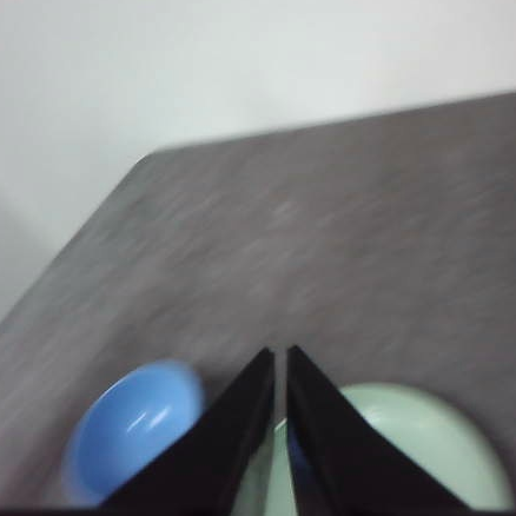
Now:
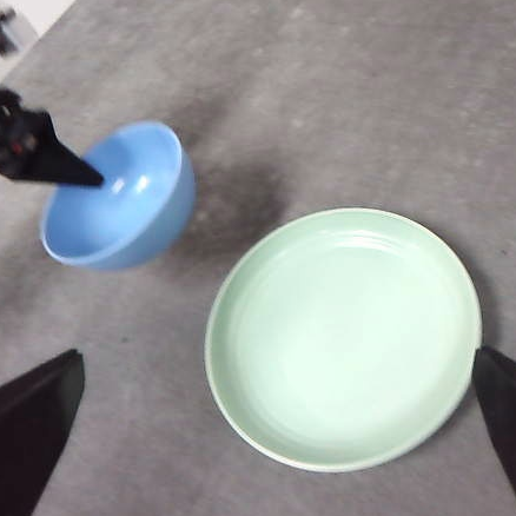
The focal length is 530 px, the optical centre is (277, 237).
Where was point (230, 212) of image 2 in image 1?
hidden
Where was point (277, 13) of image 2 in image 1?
[264, 211]
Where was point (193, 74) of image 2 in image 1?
[194, 272]
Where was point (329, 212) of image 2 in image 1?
hidden
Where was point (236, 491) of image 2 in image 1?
out of view
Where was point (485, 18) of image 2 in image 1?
[446, 198]
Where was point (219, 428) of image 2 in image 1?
out of view
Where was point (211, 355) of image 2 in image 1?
out of view
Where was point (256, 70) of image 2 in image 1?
[250, 262]
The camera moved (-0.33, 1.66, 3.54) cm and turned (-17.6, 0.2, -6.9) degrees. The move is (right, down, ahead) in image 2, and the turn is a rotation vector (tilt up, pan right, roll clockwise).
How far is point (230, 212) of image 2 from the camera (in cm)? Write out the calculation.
Match in image 1: hidden, so can't triangulate
Estimated depth ≈ 50.5 cm
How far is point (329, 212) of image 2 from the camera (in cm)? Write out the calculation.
Match in image 1: hidden, so can't triangulate
Estimated depth ≈ 44.1 cm
